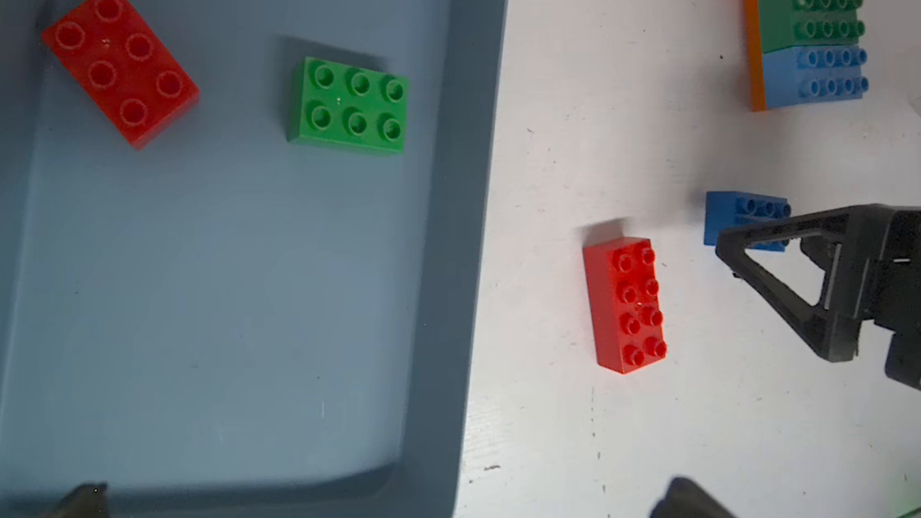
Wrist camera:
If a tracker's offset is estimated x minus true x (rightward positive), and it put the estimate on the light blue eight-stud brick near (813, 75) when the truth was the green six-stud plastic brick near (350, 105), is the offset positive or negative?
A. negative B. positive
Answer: B. positive
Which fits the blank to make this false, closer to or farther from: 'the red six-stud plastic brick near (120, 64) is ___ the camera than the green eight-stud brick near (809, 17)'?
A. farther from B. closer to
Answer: A. farther from
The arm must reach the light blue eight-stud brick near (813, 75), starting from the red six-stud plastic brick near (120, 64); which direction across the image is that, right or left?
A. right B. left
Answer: A. right
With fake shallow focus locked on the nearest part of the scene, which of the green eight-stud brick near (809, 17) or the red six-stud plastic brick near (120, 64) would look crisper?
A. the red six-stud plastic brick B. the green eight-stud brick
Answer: A. the red six-stud plastic brick
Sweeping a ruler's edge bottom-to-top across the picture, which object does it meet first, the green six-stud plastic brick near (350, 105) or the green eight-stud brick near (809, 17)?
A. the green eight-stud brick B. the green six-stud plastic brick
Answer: B. the green six-stud plastic brick
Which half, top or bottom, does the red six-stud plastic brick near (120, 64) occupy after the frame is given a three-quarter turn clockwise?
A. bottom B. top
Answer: A. bottom
